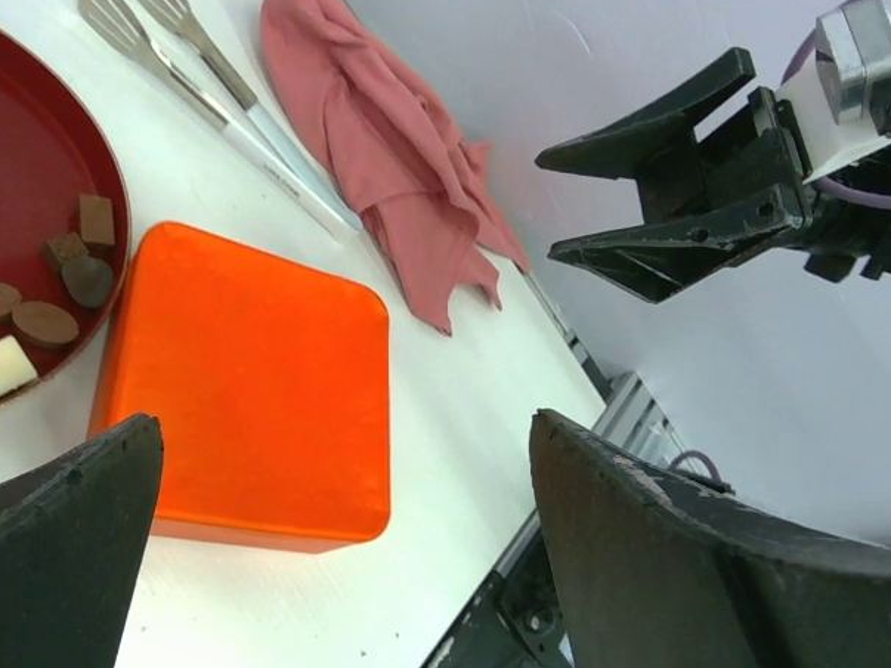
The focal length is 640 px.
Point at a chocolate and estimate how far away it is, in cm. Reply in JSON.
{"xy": [86, 272], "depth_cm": 40.2}
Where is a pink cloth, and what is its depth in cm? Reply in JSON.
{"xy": [374, 124], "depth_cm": 58.5}
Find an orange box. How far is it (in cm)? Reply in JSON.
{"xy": [247, 352], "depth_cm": 40.1}
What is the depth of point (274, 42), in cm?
58.7
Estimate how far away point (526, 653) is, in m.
0.518
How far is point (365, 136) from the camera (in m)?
0.583
